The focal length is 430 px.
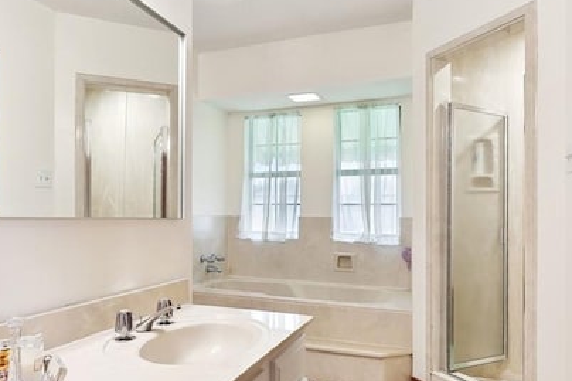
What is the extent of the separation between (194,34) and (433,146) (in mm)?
2065

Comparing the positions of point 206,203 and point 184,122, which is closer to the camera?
point 184,122

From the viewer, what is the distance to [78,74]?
4.52 ft

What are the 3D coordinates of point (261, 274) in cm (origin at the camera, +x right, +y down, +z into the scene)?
(-26, 84, 424)

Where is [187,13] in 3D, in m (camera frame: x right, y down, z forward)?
(-0.44, -0.77, 1.97)

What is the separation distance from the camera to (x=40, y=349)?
0.87m

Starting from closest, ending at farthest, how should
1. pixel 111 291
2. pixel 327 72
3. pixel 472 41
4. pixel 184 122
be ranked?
1. pixel 111 291
2. pixel 184 122
3. pixel 472 41
4. pixel 327 72

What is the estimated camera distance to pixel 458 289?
2858 mm

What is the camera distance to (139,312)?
153cm

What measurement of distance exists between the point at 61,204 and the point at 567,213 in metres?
2.03

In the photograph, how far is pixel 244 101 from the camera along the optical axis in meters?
4.01

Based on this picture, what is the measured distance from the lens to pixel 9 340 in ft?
2.89

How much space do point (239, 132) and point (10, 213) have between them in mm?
3421

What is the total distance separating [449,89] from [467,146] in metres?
0.39

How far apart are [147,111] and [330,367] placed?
2.16 m

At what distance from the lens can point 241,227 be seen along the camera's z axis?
429 centimetres

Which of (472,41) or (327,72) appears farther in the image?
(327,72)

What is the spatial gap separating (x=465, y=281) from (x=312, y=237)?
1.54 meters

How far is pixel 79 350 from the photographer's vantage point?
114 centimetres

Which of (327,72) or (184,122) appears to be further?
(327,72)

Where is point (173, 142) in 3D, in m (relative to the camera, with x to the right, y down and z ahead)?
(-0.48, -0.20, 1.84)

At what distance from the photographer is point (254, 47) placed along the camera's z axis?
3804mm

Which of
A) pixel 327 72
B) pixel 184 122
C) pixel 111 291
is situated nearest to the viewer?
pixel 111 291
